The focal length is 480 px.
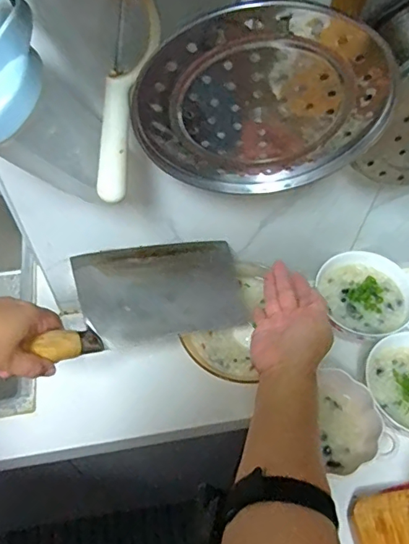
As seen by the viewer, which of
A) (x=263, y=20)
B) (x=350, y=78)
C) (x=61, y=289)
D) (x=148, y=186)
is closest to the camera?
(x=263, y=20)

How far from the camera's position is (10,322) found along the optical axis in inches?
14.64

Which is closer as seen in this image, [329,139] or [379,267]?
[329,139]

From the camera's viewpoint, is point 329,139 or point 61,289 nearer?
point 329,139

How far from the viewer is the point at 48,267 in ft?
1.90

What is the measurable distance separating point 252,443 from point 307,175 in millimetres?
238

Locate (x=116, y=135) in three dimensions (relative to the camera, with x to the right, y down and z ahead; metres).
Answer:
(-0.064, -0.100, 0.354)

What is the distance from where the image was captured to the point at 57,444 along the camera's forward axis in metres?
0.59

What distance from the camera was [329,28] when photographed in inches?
11.94

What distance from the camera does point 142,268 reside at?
1.615ft

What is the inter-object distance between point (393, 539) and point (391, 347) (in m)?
0.22

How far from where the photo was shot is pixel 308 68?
333mm

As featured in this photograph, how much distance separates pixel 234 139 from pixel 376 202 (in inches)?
10.05

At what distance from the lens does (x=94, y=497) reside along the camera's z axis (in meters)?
0.71

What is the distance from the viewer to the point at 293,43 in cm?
31.2

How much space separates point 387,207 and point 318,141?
23.3cm

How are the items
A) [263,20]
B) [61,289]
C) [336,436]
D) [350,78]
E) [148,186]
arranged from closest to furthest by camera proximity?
[263,20], [350,78], [148,186], [336,436], [61,289]

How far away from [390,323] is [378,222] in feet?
0.43

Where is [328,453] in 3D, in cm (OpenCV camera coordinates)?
(14.1, 20.7, 54.7)

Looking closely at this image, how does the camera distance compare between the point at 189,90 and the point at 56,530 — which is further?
the point at 56,530

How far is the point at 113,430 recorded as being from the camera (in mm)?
596

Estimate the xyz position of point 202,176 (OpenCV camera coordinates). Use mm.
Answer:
(-2, -87, 443)

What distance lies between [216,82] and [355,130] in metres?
0.12
